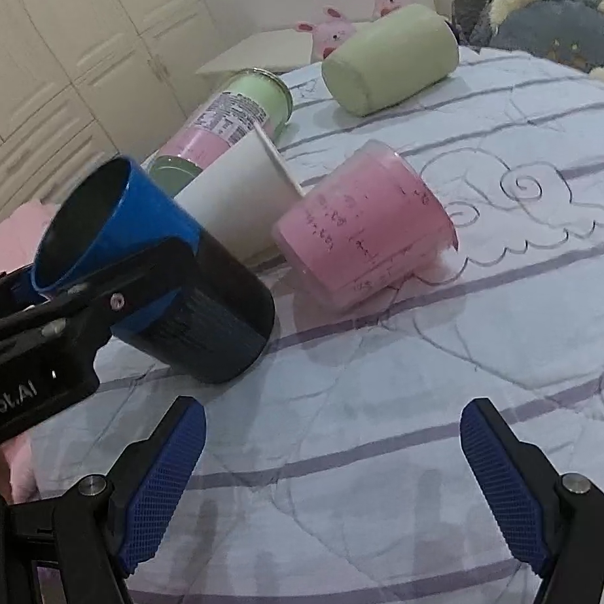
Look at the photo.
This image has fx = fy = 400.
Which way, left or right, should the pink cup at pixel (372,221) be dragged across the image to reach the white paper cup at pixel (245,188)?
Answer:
Left
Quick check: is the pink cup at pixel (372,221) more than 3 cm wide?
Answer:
Yes
